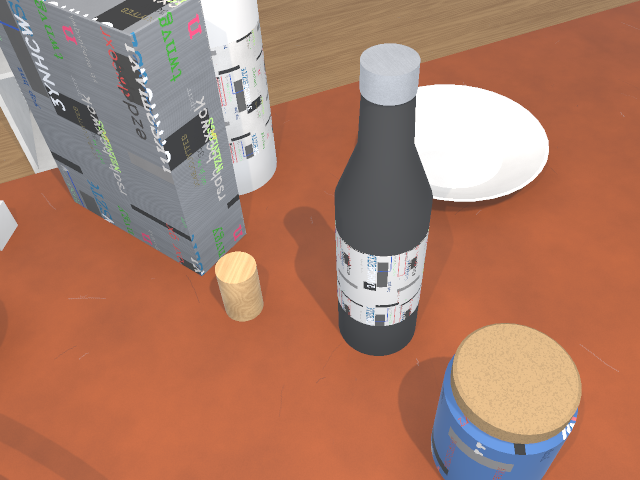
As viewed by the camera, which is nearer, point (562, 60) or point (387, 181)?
point (387, 181)

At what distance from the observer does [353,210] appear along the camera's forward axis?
0.351 m

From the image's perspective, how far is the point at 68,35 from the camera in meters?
0.386

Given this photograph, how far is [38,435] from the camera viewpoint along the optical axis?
1.378 ft

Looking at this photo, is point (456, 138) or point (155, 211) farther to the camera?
point (456, 138)

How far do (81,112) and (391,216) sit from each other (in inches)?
9.95

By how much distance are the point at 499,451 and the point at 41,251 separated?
420 millimetres

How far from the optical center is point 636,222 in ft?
1.739

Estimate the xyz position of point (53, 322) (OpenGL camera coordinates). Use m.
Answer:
(-0.214, -0.066, -0.484)

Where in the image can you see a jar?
(504, 405)

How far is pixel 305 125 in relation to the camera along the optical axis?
0.643 meters

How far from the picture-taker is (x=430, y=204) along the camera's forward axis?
35.9cm

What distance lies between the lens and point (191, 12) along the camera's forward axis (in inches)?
14.83

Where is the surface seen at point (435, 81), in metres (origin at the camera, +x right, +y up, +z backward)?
(0.132, 0.181, -0.688)

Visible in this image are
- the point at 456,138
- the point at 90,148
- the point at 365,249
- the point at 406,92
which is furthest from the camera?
the point at 456,138

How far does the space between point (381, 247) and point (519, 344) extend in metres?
0.095

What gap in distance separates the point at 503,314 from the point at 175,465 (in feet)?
0.873

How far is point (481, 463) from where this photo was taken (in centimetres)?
33.3

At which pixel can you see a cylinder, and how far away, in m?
(239, 286), 0.444 m
